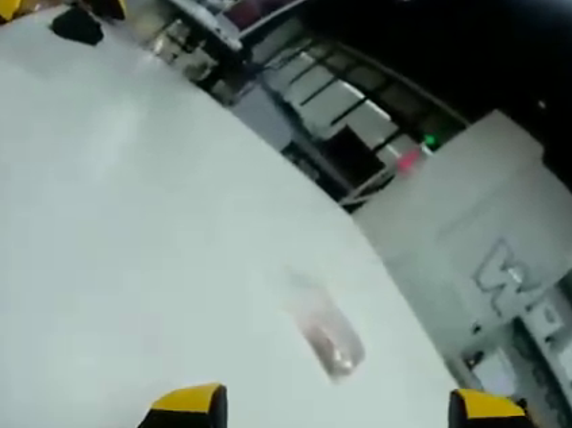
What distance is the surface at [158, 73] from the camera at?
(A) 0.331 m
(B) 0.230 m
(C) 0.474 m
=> (C)
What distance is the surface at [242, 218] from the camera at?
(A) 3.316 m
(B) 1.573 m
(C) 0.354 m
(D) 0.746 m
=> (C)
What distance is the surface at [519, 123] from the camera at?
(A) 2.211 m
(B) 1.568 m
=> (A)
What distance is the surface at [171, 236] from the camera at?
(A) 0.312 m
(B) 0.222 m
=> (B)
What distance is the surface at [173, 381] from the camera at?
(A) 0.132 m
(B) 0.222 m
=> (A)
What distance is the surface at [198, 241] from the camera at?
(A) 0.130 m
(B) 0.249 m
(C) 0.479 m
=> (B)
